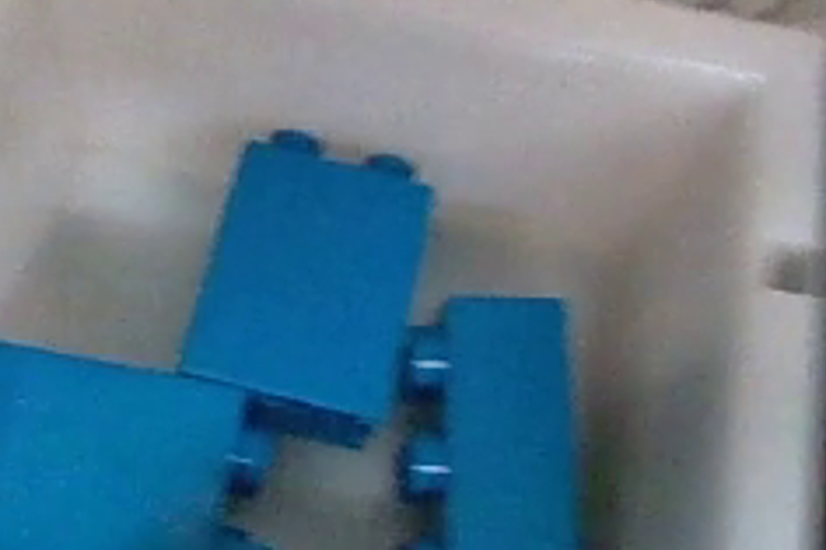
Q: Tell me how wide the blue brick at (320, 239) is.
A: 3.1cm wide.
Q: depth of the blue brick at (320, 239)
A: Its depth is about 21.2cm.
